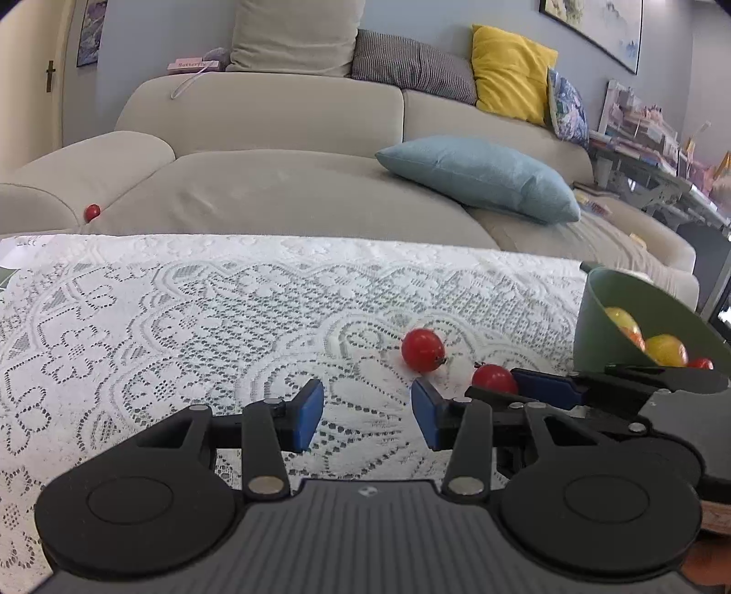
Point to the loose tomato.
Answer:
(423, 350)

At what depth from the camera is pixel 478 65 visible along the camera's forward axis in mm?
1060

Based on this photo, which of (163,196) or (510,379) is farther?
(163,196)

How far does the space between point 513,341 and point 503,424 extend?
0.217 meters

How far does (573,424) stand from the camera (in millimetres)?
77

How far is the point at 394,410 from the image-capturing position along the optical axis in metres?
0.206

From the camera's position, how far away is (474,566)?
0.126 feet

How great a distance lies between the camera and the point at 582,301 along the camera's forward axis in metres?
0.230

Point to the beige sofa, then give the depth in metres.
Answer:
(274, 192), 0.526 metres

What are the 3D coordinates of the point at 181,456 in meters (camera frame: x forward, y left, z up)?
(0.063, 0.042, -0.034)

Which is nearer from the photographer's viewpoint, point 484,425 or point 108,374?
point 484,425

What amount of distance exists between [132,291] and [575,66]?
1930mm

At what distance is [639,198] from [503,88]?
2.858 feet

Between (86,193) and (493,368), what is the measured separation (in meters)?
0.695

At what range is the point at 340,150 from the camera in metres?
1.002

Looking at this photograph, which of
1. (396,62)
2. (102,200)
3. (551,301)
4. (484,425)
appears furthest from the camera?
(396,62)

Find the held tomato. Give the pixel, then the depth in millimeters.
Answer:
(495, 378), 197 millimeters

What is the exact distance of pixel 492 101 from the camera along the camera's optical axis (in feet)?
3.542

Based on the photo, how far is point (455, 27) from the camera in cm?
100.9

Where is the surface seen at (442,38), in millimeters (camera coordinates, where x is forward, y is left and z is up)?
(1034, -298, 1071)

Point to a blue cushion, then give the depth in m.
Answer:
[480,176], 0.628 m
